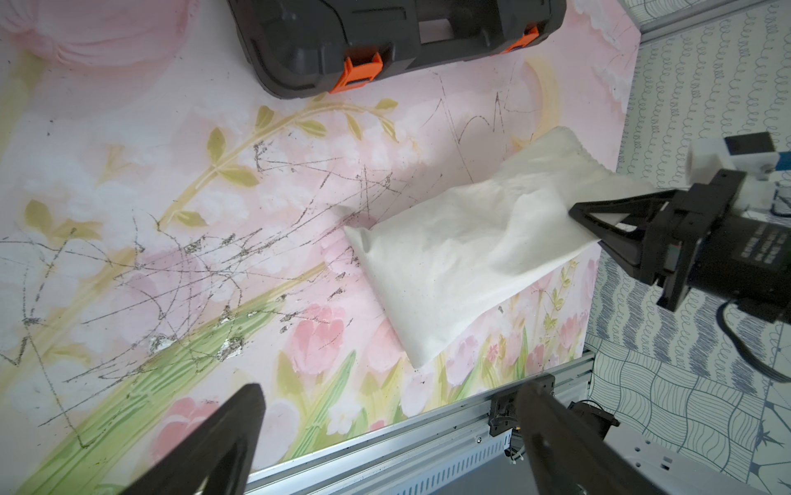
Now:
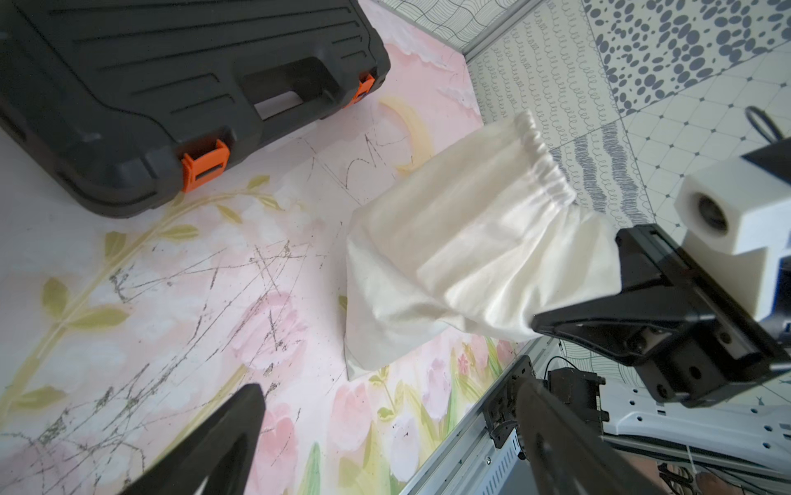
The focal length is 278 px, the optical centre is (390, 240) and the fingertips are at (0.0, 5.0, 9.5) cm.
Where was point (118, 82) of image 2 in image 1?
out of view
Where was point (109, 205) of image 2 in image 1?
[277, 83]
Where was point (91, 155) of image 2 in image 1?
[283, 33]
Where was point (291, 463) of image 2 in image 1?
[333, 355]
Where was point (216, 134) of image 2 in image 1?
[379, 47]
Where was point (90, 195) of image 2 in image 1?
[268, 69]
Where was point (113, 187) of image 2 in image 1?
[288, 68]
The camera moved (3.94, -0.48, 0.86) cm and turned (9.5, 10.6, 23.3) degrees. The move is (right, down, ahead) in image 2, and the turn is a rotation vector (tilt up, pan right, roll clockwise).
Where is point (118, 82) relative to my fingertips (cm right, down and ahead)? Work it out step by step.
Match in image 1: out of view, so can't triangulate
Depth by eye ≈ 17.6 cm
Right of the camera ≈ -17.3 cm
Down from the camera ≈ -9.4 cm
Offset = (right, down, depth) − fingertips = (-17.3, -9.4, 17.6) − (0.0, 5.0, 9.5) = (-17.3, -14.4, 8.1) cm
Would the fingertips close on that exact spot? no
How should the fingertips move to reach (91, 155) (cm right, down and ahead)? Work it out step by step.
Match in image 1: (283, 33)
Lens distortion: small, but non-square pixels can throw off triangulation
Depth by eye ≈ 16.3 cm
Right of the camera ≈ -17.6 cm
Down from the camera ≈ -4.7 cm
Offset = (right, down, depth) − fingertips = (-17.6, -4.7, 16.3) − (0.0, 5.0, 9.5) = (-17.6, -9.7, 6.8) cm
Would the fingertips close on that exact spot? no
